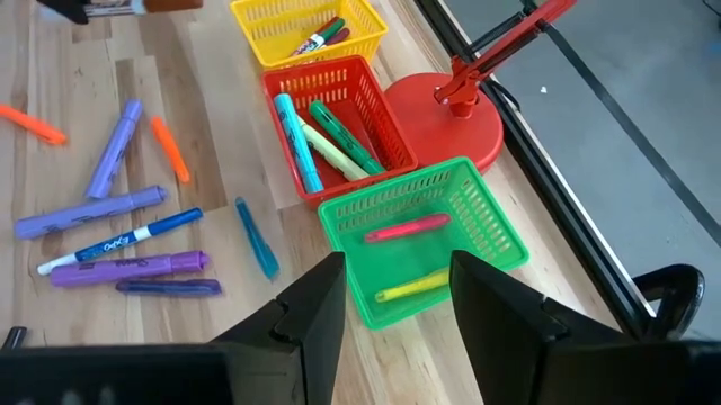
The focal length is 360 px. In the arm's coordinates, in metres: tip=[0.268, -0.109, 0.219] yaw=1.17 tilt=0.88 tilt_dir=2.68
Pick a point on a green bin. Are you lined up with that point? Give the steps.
Green bin: at (444, 187)
Going straight down, the gripper lands at: (360, 356)
Gap right in the image ~ 0.082 m
Gap up in the image ~ 0.158 m
Image right, in the arm's axes = (cos(yaw), sin(yaw)) = (cos(1.17), sin(1.17)) = (0.390, 0.921)
Image up, in the arm's axes = (-sin(yaw), cos(yaw)) = (-0.921, 0.390)
Move = gap right * image right + gap up * image up = 0.082 * (0.390, 0.921) + 0.158 * (-0.921, 0.390) = (-0.114, 0.137) m
Target = tip + move = (0.268, -0.109) + (-0.114, 0.137) = (0.154, 0.028) m
Length of the move = sqrt((-0.114)**2 + 0.137**2) = 0.178 m
Lined up (within 0.02 m)? 0.178 >= 0.02, so no
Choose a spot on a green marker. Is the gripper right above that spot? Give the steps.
Green marker: at (321, 113)
Going straight down, the gripper lands at: (360, 356)
Gap right in the image ~ -0.047 m
Gap up in the image ~ 0.245 m
Image right, in the arm's axes = (cos(yaw), sin(yaw)) = (cos(1.17), sin(1.17)) = (0.390, 0.921)
Image up, in the arm's axes = (-sin(yaw), cos(yaw)) = (-0.921, 0.390)
Move = gap right * image right + gap up * image up = -0.047 * (0.390, 0.921) + 0.245 * (-0.921, 0.390) = (-0.244, 0.052) m
Target = tip + move = (0.268, -0.109) + (-0.244, 0.052) = (0.024, -0.057) m
Length of the move = sqrt((-0.244)**2 + 0.052**2) = 0.249 m
Lined up (within 0.02 m)? 0.249 >= 0.02, so no
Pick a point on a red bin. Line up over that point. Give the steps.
Red bin: at (336, 80)
Going straight down, the gripper lands at: (360, 356)
Gap right in the image ~ -0.033 m
Gap up in the image ~ 0.280 m
Image right, in the arm's axes = (cos(yaw), sin(yaw)) = (cos(1.17), sin(1.17)) = (0.390, 0.921)
Image up, in the arm's axes = (-sin(yaw), cos(yaw)) = (-0.921, 0.390)
Move = gap right * image right + gap up * image up = -0.033 * (0.390, 0.921) + 0.280 * (-0.921, 0.390) = (-0.271, 0.079) m
Target = tip + move = (0.268, -0.109) + (-0.271, 0.079) = (-0.003, -0.030) m
Length of the move = sqrt((-0.271)**2 + 0.079**2) = 0.282 m
Lined up before the move (within 0.02 m)? 0.282 >= 0.02, so no
